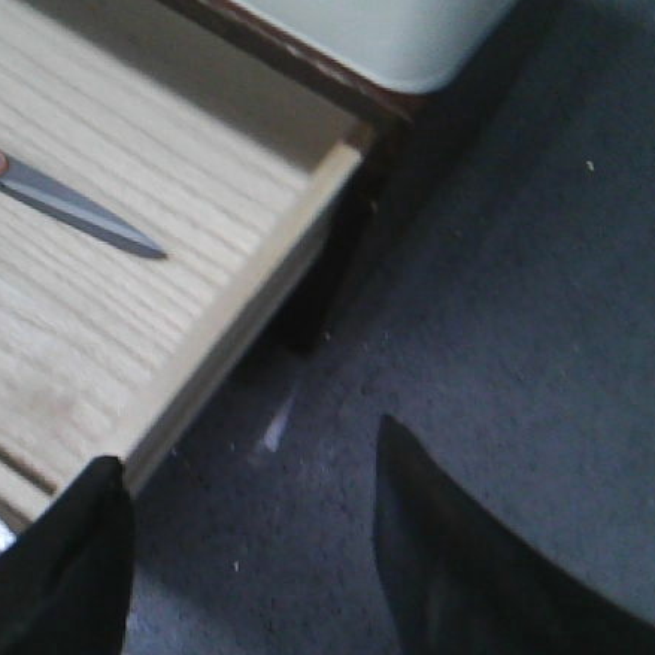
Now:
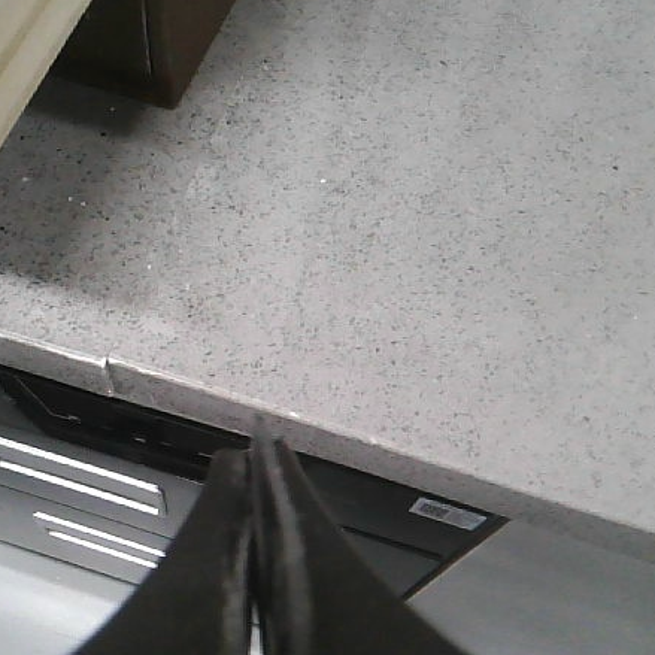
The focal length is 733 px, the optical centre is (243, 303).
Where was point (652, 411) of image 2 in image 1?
out of view
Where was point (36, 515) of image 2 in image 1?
hidden
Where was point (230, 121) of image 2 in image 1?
[365, 390]
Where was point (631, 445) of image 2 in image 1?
out of view
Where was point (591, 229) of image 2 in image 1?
out of view
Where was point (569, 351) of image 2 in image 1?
out of view
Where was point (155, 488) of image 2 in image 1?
hidden
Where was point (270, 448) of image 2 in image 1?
on the gripper
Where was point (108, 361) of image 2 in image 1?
out of view
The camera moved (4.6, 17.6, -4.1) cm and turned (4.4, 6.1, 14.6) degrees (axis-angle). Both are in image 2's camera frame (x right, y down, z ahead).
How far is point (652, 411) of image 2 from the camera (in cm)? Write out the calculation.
In image 1: out of view, so can't triangulate
Estimated depth ≈ 35.7 cm
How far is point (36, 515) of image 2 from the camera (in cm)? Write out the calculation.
In image 1: hidden, so can't triangulate
Estimated depth ≈ 81.6 cm
